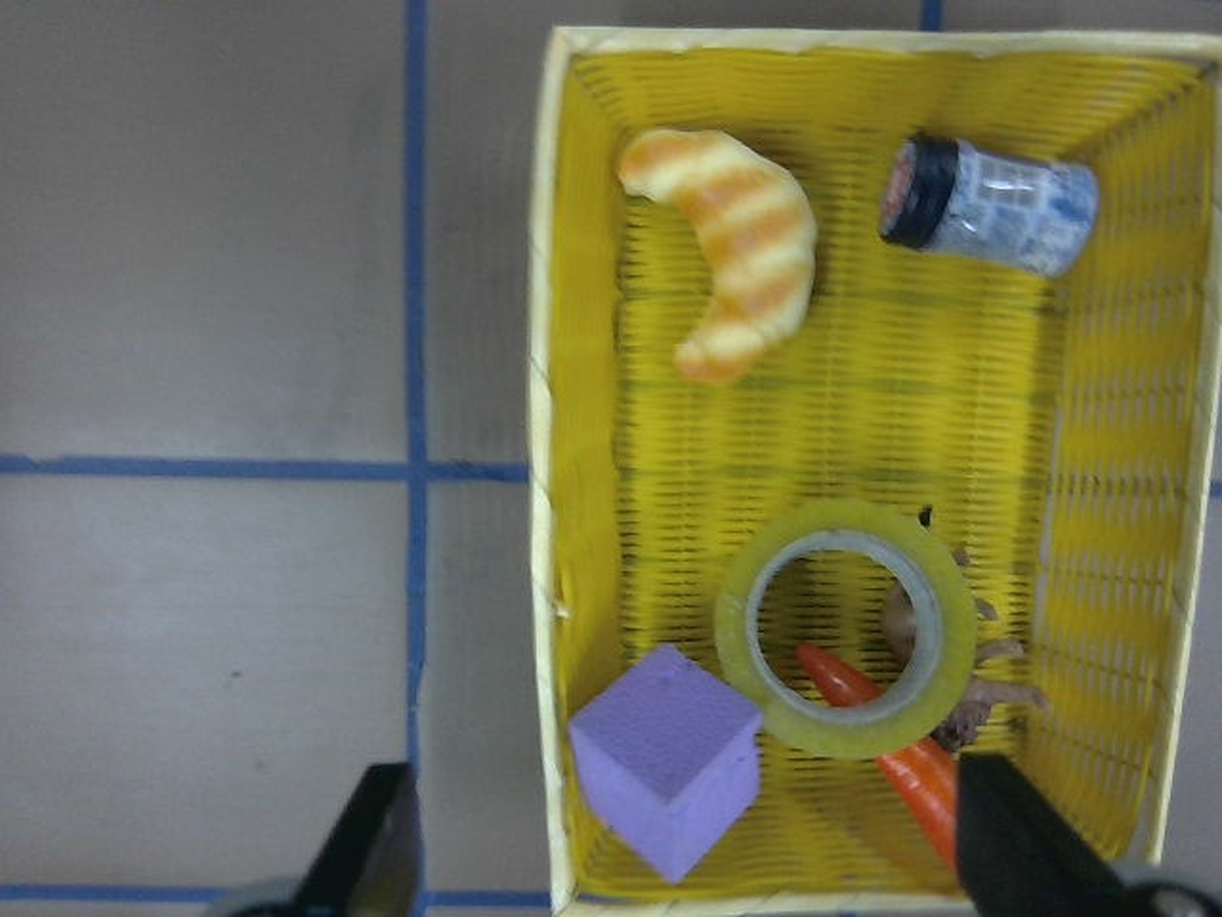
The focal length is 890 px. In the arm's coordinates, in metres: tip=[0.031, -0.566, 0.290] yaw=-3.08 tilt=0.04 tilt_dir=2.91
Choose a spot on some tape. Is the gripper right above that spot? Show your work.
Tape: at (867, 730)
Going straight down, the gripper lands at: (624, 514)
Error right in the picture ≈ 0.098 m
Error up in the picture ≈ -0.083 m
Picture right, in the arm's axes = (cos(yaw), sin(yaw)) = (cos(-3.08), sin(-3.08)) = (-0.998, -0.062)
Picture up, in the arm's axes = (-sin(yaw), cos(yaw)) = (0.062, -0.998)
Move = error right × picture right + error up × picture up = 0.098 × (-0.998, -0.062) + (-0.083) × (0.062, -0.998) = (-0.103, 0.077) m
Goal = tip + move = (0.031, -0.566) + (-0.103, 0.077) = (-0.072, -0.489) m
Distance to move = √((-0.103)² + 0.077²) = 0.129 m
Lined up (within 0.02 m)? 0.129 ≥ 0.02, so no
